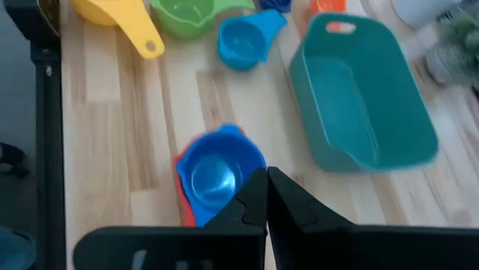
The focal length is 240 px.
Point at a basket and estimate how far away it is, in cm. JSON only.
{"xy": [362, 105], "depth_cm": 37.8}
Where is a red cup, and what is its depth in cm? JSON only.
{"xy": [187, 209], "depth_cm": 20.3}
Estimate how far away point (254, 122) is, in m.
0.313
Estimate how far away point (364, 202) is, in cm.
32.7
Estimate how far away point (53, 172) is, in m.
0.223
